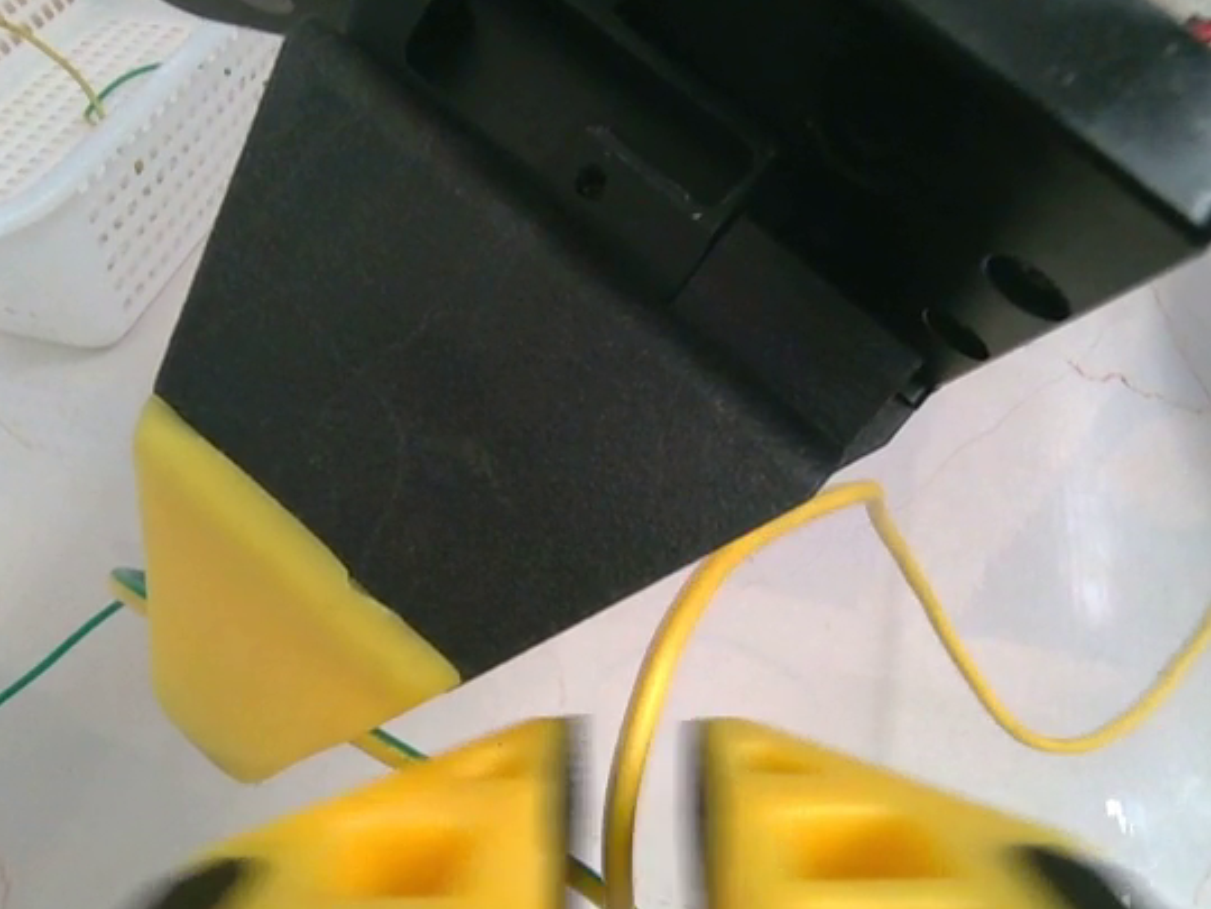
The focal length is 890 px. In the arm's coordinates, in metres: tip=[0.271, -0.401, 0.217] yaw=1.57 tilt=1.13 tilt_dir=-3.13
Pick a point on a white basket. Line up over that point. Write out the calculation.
White basket: at (48, 223)
Where the gripper would land: (634, 764)
Error right in the image ≈ -0.212 m
Error up in the image ≈ 0.227 m
Image right, in the arm's axes = (cos(yaw), sin(yaw)) = (cos(1.57), sin(1.57)) = (0.001, 1.000)
Image up, in the arm's axes = (-sin(yaw), cos(yaw)) = (-1.000, 0.001)
Move = error right × image right + error up × image up = -0.212 × (0.001, 1.000) + 0.227 × (-1.000, 0.001) = (-0.227, -0.212) m
Target = tip + move = (0.271, -0.401) + (-0.227, -0.212) = (0.044, -0.613) m
Length of the move = √((-0.227)² + (-0.212)²) = 0.311 m
Already lined up (within 0.02 m)? 0.311 ≥ 0.02, so no
